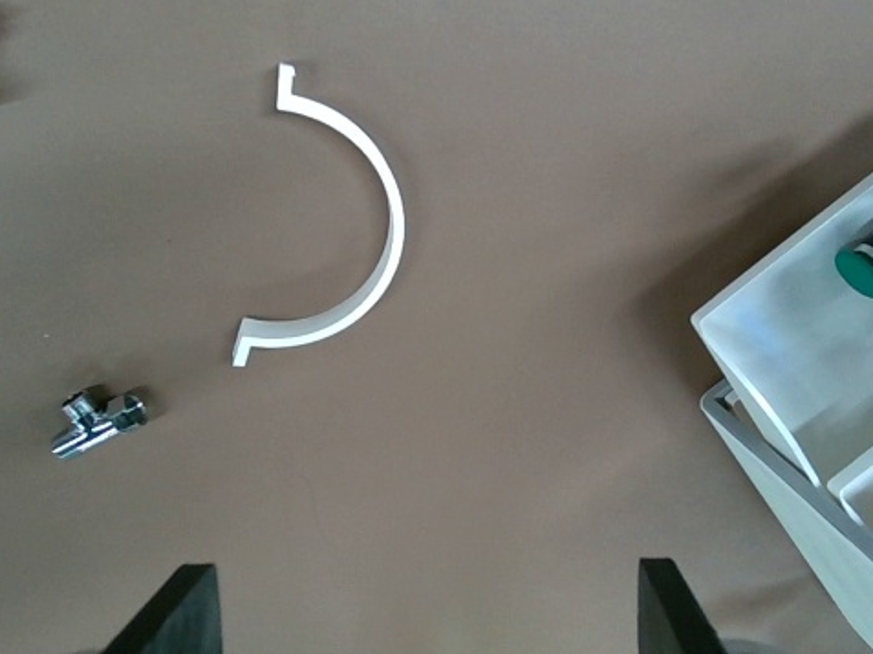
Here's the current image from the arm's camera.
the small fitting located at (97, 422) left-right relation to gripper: Left.
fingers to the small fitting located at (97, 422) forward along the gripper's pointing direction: 0.295 meters.
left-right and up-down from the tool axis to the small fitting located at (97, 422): Left 0.240 meters, down 0.039 meters.
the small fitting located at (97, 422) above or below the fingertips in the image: Above.
